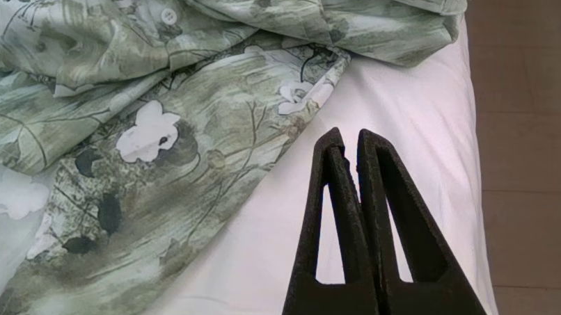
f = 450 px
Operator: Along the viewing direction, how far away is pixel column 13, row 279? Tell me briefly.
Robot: Roughly 28.5 centimeters.
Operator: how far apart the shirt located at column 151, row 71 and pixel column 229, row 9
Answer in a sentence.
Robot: They're about 7.4 centimeters apart.
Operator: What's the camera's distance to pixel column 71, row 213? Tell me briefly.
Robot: About 31.5 centimeters.
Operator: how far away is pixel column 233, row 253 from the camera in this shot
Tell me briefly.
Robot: 29.0 centimeters from the camera.
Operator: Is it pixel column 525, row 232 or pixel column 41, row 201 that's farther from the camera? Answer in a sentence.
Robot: I think pixel column 525, row 232.
